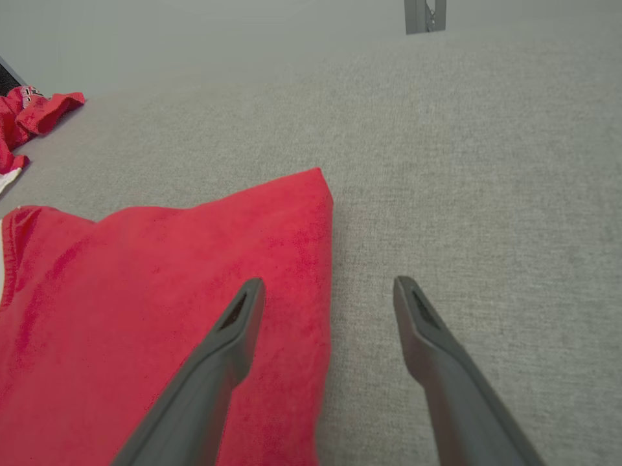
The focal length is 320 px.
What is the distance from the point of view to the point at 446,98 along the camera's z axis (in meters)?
0.216

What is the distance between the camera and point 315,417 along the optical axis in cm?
10.7

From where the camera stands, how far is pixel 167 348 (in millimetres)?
124

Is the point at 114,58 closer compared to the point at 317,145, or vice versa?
the point at 317,145

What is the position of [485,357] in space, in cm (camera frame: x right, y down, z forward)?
(6.5, 4.6, 11.2)

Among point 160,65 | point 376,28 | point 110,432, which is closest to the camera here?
point 110,432

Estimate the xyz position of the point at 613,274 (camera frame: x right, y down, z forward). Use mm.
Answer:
(119, 16, 116)

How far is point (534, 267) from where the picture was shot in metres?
0.126

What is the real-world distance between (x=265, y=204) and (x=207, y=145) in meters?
0.135

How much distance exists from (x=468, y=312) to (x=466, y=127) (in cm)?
12.0

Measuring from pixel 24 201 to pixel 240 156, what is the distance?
8.63 inches

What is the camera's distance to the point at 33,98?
407 mm

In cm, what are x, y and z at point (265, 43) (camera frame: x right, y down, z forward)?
(-9.0, -37.2, 65.4)

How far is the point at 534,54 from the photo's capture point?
230mm

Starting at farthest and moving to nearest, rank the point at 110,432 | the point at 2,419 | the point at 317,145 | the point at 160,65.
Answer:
1. the point at 160,65
2. the point at 317,145
3. the point at 2,419
4. the point at 110,432

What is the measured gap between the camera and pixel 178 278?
0.139 metres

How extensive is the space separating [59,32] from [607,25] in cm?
97.5

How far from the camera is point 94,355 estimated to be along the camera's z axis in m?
0.135

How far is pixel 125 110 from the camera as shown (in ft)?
1.229

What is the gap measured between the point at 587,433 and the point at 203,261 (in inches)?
6.13

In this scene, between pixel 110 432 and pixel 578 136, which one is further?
pixel 578 136

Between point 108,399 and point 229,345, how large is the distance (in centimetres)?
8.3
